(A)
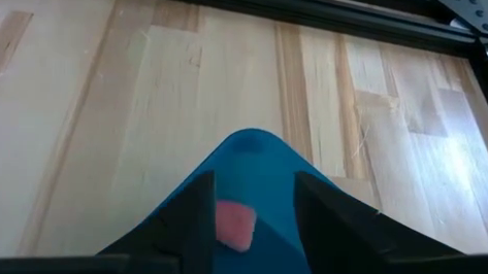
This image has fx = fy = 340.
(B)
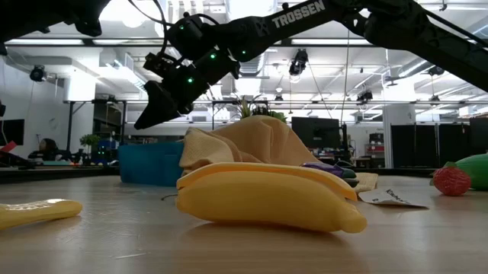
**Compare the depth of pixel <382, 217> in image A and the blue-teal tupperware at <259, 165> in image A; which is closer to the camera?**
Pixel <382, 217> in image A.

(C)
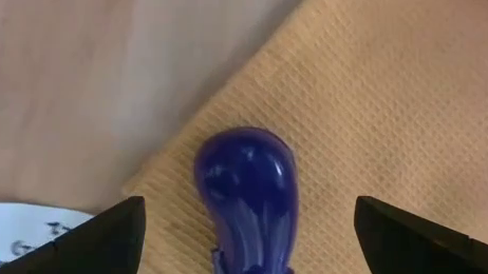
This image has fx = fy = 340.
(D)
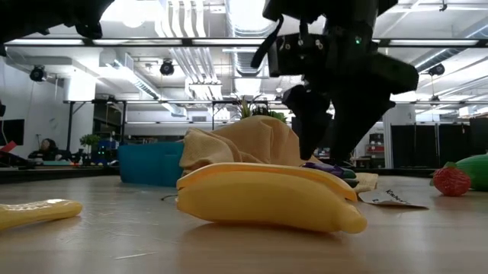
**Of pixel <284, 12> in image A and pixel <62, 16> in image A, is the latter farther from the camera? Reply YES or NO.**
NO.

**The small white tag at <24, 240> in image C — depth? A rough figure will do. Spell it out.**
One hundred thirty-one millimetres.

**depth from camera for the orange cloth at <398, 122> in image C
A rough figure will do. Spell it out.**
One hundred forty-eight millimetres.

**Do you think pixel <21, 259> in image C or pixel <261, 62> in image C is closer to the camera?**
Pixel <21, 259> in image C.

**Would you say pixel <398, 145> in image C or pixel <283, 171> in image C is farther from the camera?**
Pixel <398, 145> in image C.

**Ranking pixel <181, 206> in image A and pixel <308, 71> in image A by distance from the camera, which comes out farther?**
Pixel <308, 71> in image A.

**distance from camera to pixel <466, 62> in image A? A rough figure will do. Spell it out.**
Three hundred forty-one millimetres.

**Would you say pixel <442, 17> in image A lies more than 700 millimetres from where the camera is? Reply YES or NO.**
NO.

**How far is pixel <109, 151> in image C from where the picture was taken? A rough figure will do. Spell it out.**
One hundred thirty-four millimetres.

